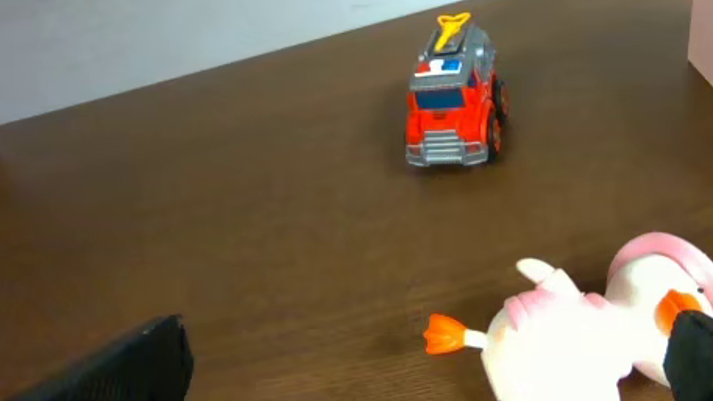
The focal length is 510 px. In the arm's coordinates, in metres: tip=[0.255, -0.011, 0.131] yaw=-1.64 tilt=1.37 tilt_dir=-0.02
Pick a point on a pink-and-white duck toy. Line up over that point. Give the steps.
Pink-and-white duck toy: at (567, 339)
Where the gripper would land: below the picture
Gap right in the picture ~ 0.031 m
Gap up in the picture ~ 0.055 m
Picture right, in the arm's axes = (cos(yaw), sin(yaw)) = (cos(-1.64), sin(-1.64)) = (-0.069, -0.998)
Picture up, in the arm's axes = (-sin(yaw), cos(yaw)) = (0.998, -0.069)
Move = gap right * picture right + gap up * picture up = 0.031 * (-0.069, -0.998) + 0.055 * (0.998, -0.069) = (0.053, -0.035) m
Goal = tip + move = (0.255, -0.011) + (0.053, -0.035) = (0.308, -0.046) m
Length of the move = sqrt(0.053**2 + (-0.035)**2) = 0.064 m
Already lined up (within 0.02 m)? 0.064 >= 0.02, so no
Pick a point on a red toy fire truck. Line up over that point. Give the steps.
Red toy fire truck: at (456, 119)
Where the gripper would land: below the picture
Gap right in the picture ~ -0.007 m
Gap up in the picture ~ 0.218 m
Picture right, in the arm's axes = (cos(yaw), sin(yaw)) = (cos(-1.64), sin(-1.64)) = (-0.069, -0.998)
Picture up, in the arm's axes = (-sin(yaw), cos(yaw)) = (0.998, -0.069)
Move = gap right * picture right + gap up * picture up = -0.007 * (-0.069, -0.998) + 0.218 * (0.998, -0.069) = (0.218, -0.008) m
Goal = tip + move = (0.255, -0.011) + (0.218, -0.008) = (0.473, -0.019) m
Length of the move = sqrt(0.218**2 + (-0.008)**2) = 0.218 m
Already lined up (within 0.02 m)? 0.218 >= 0.02, so no
